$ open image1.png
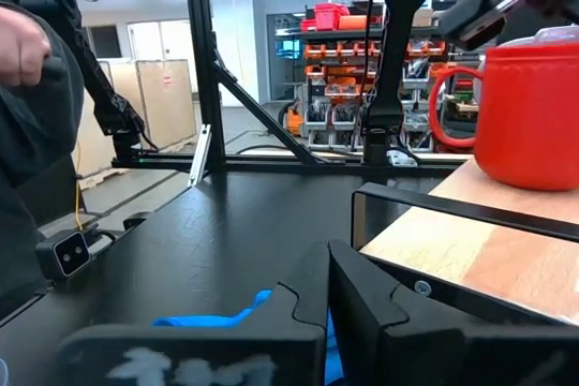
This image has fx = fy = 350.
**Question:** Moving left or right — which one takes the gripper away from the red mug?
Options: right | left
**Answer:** left

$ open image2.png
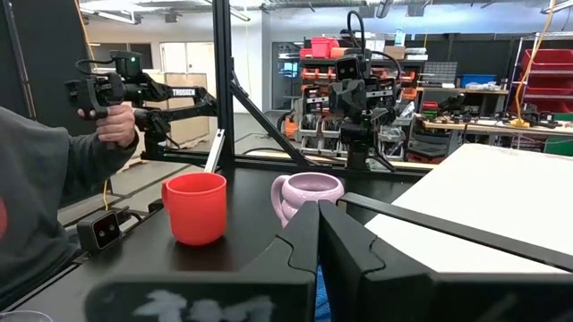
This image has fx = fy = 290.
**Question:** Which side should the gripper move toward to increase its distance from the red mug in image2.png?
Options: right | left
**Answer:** right

